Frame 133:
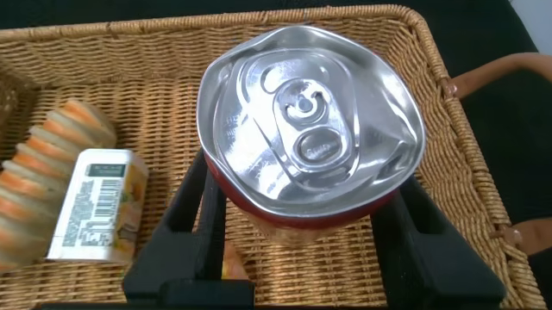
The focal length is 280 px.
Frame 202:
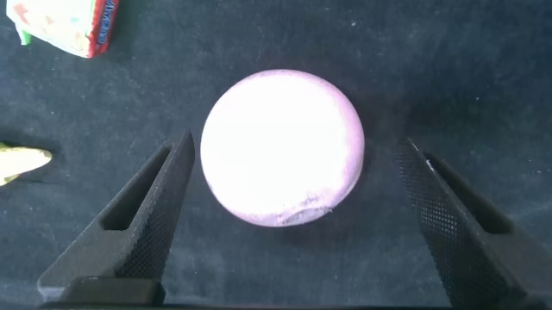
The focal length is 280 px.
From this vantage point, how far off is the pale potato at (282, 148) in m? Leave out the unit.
0.096
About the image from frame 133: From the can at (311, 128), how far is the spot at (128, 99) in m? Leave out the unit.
0.256
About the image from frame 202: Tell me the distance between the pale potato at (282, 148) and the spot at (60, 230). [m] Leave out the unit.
0.176
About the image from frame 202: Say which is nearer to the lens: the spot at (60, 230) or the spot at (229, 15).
spot at (229, 15)
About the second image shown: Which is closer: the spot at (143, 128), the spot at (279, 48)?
spot at (279, 48)
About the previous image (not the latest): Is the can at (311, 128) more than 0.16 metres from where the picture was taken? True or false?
False.
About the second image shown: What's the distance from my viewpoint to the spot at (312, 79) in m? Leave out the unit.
0.104
